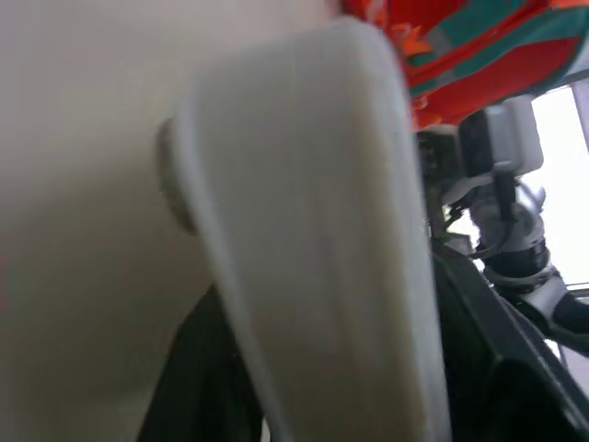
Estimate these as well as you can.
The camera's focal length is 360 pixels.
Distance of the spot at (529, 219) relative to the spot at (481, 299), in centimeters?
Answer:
Roughly 29.1 centimeters.
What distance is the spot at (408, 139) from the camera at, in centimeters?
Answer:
Roughly 5.7 centimeters.
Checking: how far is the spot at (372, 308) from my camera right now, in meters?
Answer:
Roughly 0.056 meters.
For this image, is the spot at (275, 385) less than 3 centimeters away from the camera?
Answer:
No.
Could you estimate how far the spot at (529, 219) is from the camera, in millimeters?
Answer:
Roughly 302 millimeters.
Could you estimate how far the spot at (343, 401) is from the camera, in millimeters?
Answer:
Roughly 60 millimeters.
